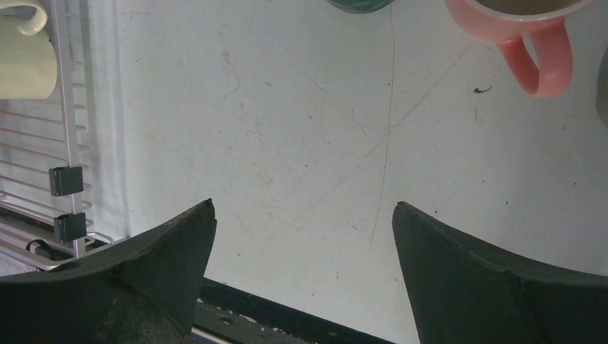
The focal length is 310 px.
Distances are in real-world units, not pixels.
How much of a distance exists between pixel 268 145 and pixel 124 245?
9.19 inches

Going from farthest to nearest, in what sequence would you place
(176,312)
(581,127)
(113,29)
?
(113,29)
(581,127)
(176,312)

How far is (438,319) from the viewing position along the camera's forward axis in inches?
3.88

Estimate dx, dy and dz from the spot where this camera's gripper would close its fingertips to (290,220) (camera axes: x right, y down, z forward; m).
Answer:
(-0.015, 0.034, 0.179)

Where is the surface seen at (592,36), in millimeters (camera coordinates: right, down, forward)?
(196, -93, 210)

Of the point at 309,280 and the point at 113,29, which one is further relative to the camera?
the point at 113,29

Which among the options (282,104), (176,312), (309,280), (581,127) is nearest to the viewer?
(176,312)

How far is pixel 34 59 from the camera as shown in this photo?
1.107ft

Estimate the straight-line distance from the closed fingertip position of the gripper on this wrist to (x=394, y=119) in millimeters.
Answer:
157

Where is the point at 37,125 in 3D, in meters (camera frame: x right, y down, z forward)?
(-0.404, -0.070, 0.459)

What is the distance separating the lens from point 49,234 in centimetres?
51.5

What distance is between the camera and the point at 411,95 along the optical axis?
26.1 centimetres

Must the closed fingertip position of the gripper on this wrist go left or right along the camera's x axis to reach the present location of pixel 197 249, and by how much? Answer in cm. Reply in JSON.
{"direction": "left", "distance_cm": 4.2}

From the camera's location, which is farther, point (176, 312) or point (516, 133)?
point (516, 133)

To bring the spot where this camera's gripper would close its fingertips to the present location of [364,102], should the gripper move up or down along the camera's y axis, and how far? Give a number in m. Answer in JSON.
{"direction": "up", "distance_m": 0.079}

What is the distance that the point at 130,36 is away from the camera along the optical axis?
0.36 meters

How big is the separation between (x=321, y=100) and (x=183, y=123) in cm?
17.0

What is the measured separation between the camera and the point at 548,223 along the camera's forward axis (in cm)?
24.1

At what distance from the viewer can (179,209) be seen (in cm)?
38.6

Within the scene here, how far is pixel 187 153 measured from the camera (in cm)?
36.3

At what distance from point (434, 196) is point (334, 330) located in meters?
0.19

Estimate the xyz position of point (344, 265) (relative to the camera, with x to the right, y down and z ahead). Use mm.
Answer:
(39, 95, 316)

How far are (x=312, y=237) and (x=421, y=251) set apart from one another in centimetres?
21.7

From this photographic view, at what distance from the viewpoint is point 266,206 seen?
33.6 cm

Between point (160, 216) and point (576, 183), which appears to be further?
point (160, 216)

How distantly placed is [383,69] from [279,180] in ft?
0.49

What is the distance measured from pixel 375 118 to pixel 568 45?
5.66 inches
